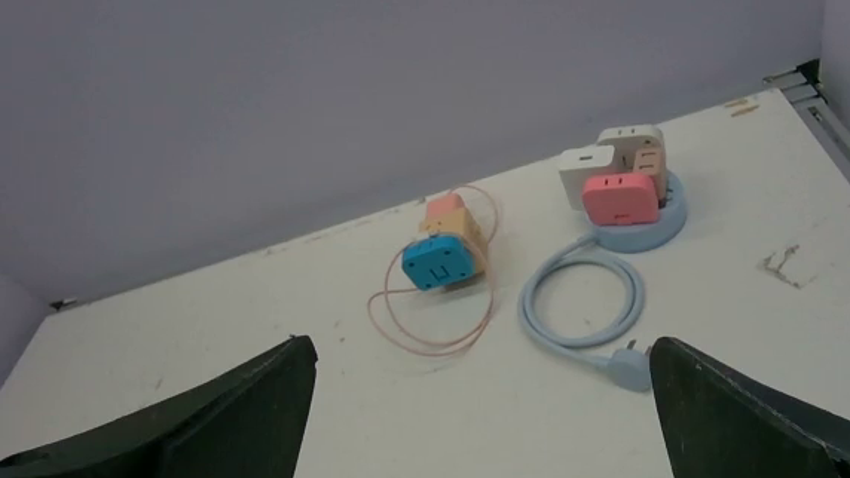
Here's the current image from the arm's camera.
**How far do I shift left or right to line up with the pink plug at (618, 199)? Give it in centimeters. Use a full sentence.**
The arm's lateral step to align the jaws with the pink plug at (618, 199) is 12.2 cm to the right.

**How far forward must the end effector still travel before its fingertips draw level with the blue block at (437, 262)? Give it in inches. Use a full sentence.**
Ignoring sideways offset, the blue block at (437, 262) is ahead of the fingertips along the tool axis by 12.0 in.

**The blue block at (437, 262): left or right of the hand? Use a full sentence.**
To line up with the blue block at (437, 262), the gripper must shift left.

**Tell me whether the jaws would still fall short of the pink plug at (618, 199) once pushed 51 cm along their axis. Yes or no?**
No

